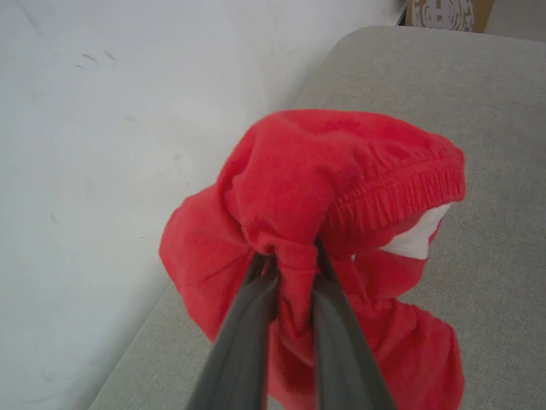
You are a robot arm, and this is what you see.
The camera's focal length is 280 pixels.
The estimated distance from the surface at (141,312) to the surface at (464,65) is 69.1 cm.
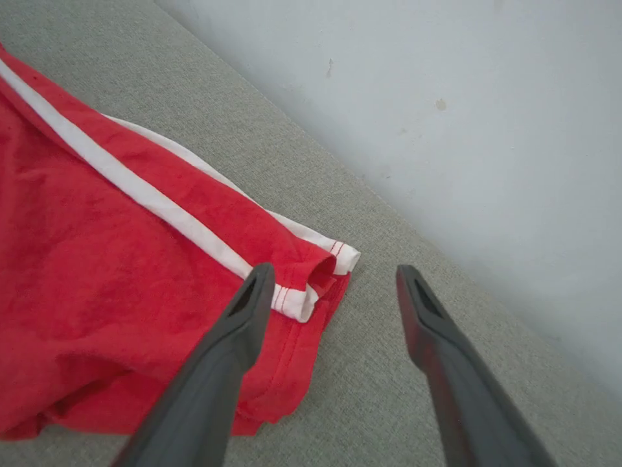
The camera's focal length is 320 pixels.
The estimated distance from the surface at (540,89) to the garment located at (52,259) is 33.4 cm.
